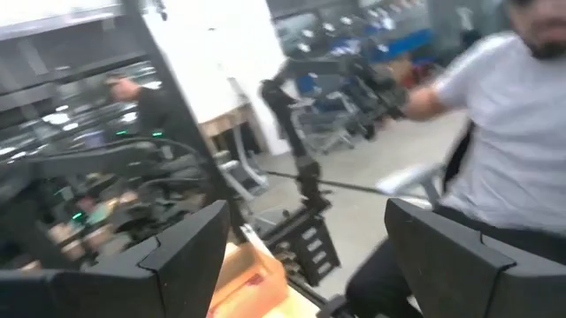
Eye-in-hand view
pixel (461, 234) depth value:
0.07 m
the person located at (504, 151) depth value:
0.71 m
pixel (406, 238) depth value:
0.09 m
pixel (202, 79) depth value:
4.22 m
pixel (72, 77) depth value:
3.27 m
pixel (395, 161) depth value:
3.21 m
